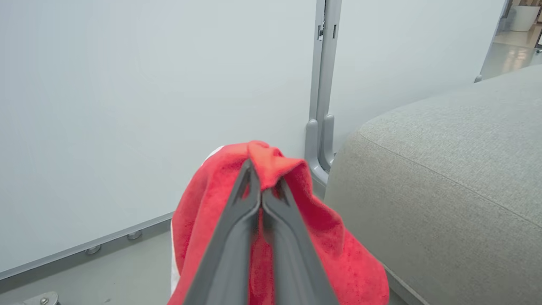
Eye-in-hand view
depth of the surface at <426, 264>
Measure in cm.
42.6 centimetres
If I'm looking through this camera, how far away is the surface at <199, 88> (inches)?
22.7 inches
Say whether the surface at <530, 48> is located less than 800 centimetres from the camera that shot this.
yep
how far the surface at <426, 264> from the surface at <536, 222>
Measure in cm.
15.8 centimetres
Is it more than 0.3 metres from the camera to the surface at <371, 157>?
yep
